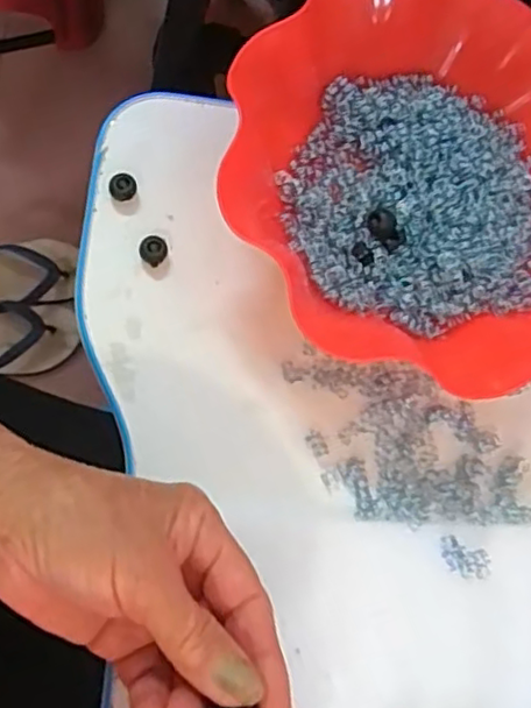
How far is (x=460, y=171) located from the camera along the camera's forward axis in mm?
411

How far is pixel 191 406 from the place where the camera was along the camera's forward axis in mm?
383

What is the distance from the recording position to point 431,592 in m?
0.386

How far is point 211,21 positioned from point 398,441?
368 mm

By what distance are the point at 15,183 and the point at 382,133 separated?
766 mm

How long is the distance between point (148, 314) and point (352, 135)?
161mm

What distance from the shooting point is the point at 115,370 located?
14.69 inches

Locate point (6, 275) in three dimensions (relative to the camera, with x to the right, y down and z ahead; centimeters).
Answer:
(-37.2, -11.2, 96.9)

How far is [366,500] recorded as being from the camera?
393mm

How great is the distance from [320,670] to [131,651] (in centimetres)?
10.1

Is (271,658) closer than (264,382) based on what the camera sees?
Yes

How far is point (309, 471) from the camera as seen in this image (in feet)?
1.280

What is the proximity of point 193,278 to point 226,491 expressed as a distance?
4.51 inches

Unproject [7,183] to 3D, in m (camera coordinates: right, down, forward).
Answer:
(-0.395, -0.261, 1.016)

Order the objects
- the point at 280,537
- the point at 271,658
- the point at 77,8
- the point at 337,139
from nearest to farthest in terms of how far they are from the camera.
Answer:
the point at 271,658 → the point at 280,537 → the point at 337,139 → the point at 77,8

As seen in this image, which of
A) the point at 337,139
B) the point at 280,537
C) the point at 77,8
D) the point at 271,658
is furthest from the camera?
the point at 77,8

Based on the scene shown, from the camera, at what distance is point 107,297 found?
379mm

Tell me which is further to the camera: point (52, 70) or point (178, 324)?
point (52, 70)

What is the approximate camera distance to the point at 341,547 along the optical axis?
383mm

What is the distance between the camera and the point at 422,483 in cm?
40.3

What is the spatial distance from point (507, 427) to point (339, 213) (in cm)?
14.9

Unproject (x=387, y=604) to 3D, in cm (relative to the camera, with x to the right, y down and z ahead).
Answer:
(5.7, 12.0, 38.1)

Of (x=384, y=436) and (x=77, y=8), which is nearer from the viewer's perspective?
(x=384, y=436)
